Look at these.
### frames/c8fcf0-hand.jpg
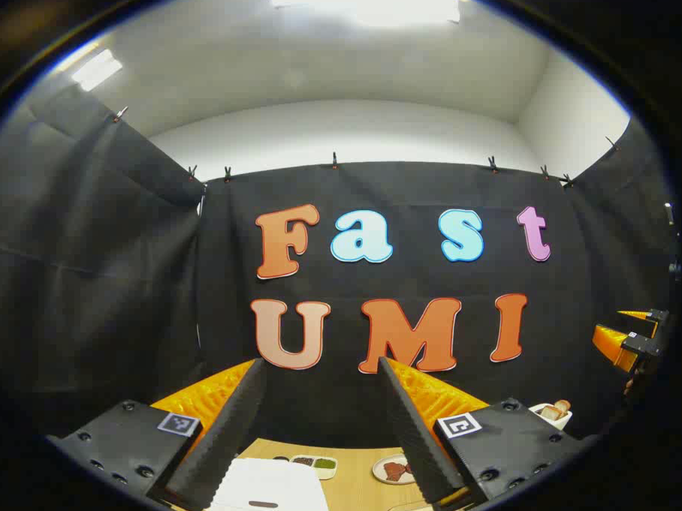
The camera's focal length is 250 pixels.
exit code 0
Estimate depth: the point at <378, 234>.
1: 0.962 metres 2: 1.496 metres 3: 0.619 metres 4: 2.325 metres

1: 0.962 metres

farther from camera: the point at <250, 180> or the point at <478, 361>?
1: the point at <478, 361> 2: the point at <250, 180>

2: the point at <250, 180>

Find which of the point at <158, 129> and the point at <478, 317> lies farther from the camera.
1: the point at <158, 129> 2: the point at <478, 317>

1: the point at <158, 129>

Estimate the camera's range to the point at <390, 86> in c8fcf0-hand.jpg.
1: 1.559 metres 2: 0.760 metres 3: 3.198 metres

1: 1.559 metres

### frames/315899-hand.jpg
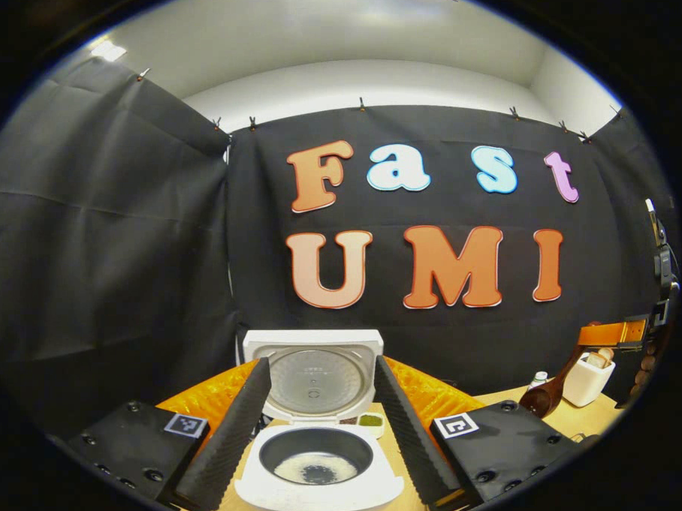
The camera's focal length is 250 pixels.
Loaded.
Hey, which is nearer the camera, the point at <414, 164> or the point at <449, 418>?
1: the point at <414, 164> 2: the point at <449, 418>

2: the point at <449, 418>

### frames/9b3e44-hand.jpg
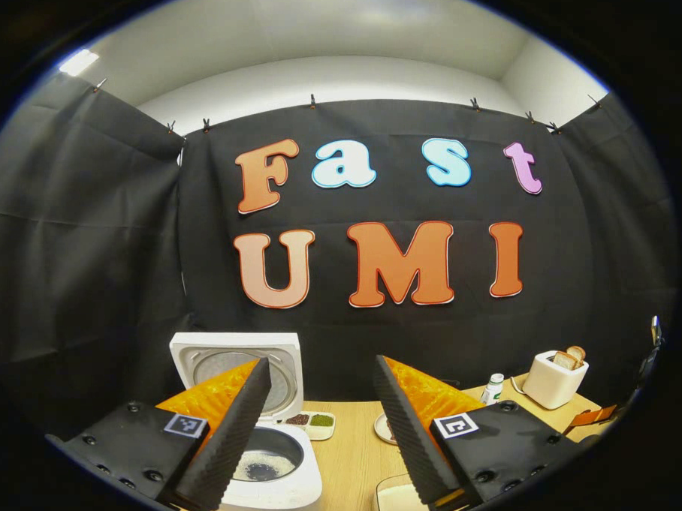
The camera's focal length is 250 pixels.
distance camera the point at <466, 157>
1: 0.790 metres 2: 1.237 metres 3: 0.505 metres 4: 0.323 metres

1: 0.790 metres

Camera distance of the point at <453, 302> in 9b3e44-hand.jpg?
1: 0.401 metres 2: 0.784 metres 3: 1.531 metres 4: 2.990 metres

2: 0.784 metres

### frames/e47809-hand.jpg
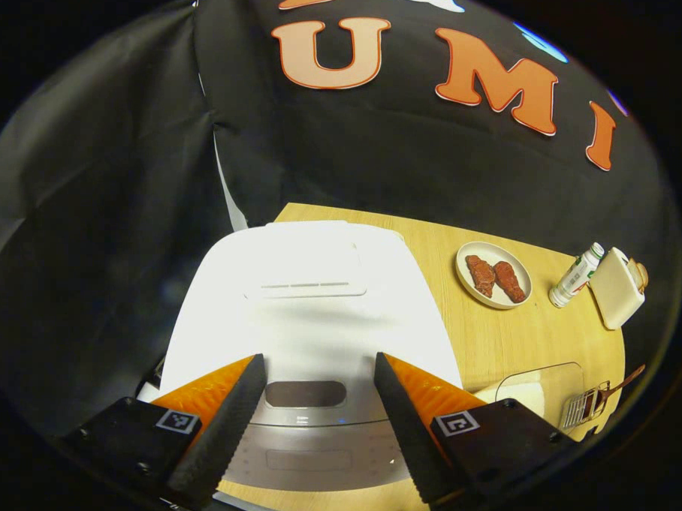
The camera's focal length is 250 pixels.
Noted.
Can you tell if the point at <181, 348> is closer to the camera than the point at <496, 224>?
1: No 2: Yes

2: Yes

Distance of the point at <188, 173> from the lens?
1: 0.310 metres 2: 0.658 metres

2: 0.658 metres

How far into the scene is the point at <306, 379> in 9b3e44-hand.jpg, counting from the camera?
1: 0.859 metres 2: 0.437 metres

1: 0.859 metres

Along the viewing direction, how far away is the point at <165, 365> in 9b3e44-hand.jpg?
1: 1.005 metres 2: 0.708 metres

2: 0.708 metres

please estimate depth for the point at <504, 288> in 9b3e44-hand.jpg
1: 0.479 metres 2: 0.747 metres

2: 0.747 metres

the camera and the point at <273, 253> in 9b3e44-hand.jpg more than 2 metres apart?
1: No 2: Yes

1: No

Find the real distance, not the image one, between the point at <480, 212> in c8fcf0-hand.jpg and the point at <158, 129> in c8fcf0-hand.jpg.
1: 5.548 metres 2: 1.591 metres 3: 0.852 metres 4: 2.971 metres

4: 2.971 metres

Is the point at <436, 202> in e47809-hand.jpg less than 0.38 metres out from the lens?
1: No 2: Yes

1: No

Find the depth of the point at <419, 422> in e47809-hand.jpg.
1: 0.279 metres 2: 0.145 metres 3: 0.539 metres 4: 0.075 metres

4: 0.075 metres

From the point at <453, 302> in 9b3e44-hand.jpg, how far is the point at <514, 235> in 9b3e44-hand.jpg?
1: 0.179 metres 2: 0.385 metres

2: 0.385 metres

